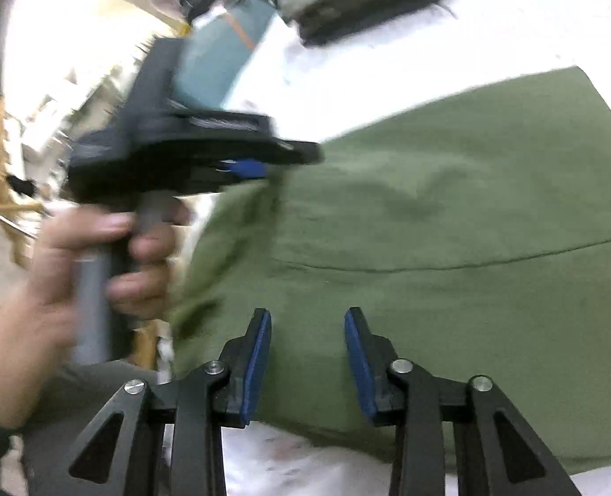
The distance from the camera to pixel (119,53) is 1869 mm.
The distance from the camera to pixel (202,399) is 61 mm.
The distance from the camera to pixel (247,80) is 525 mm.
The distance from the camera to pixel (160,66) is 127 mm.
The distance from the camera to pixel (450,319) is 110 mm.
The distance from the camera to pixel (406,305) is 124 mm.
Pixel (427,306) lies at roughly 118 mm from the camera.
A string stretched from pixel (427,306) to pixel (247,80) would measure 606 mm.
